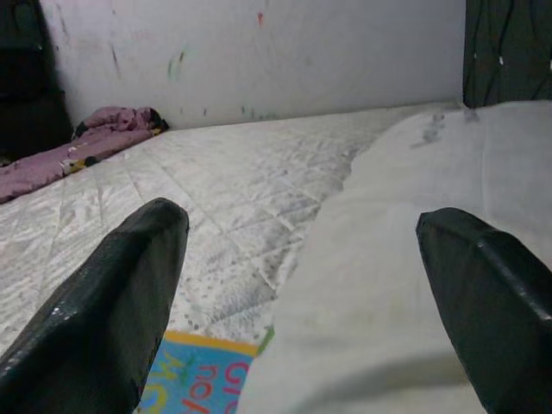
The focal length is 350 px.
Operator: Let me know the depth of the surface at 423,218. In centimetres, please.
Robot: 10.2 cm
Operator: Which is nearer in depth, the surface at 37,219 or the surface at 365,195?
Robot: The surface at 365,195
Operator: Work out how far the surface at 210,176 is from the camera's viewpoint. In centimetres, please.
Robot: 91.8 cm
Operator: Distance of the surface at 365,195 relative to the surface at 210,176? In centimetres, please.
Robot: 64.5 cm
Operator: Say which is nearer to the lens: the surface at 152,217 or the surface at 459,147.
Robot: The surface at 152,217
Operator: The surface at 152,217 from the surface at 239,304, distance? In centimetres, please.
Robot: 37.9 cm
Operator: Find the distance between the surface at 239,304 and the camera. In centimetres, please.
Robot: 44.2 cm
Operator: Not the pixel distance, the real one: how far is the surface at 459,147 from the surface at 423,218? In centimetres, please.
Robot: 25.3 cm
